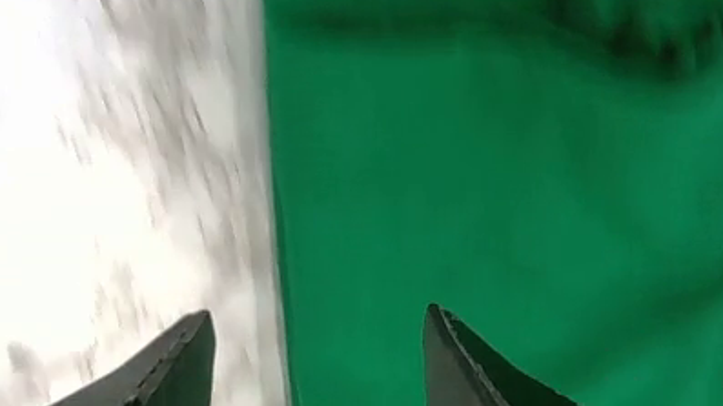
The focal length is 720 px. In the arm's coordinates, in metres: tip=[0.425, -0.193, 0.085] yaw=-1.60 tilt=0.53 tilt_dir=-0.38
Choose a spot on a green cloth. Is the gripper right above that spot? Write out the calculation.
Green cloth: at (581, 35)
Going straight down, the gripper lands at: (274, 219)
Error right in the image ≈ 0.091 m
Error up in the image ≈ 0.051 m
Image right, in the arm's axes = (cos(yaw), sin(yaw)) = (cos(-1.60), sin(-1.60)) = (-0.029, -1.000)
Image up, in the arm's axes = (-sin(yaw), cos(yaw)) = (1.000, -0.029)
Move = error right * image right + error up * image up = 0.091 * (-0.029, -1.000) + 0.051 * (1.000, -0.029) = (0.048, -0.092) m
New position = tip + move = (0.425, -0.193) + (0.048, -0.092) = (0.473, -0.285) m
Length of the move = sqrt(0.048^2 + (-0.092)^2) = 0.104 m
Lined up (within 0.02 m)? 0.104 >= 0.02, so no
